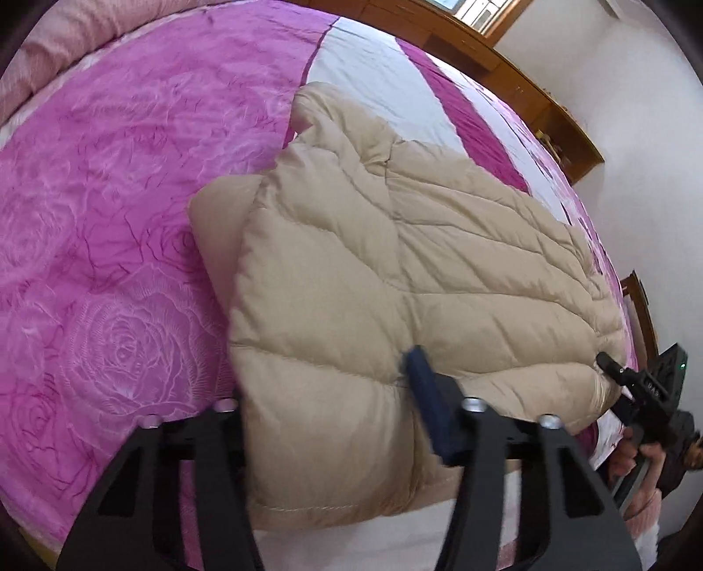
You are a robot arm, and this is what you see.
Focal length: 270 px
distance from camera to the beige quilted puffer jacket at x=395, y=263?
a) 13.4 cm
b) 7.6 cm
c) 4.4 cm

a

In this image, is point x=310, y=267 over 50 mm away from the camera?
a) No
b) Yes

b

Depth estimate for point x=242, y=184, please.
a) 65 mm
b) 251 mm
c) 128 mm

c

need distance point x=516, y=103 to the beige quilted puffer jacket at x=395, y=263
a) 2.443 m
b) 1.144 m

a

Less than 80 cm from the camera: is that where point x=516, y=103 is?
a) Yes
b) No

b

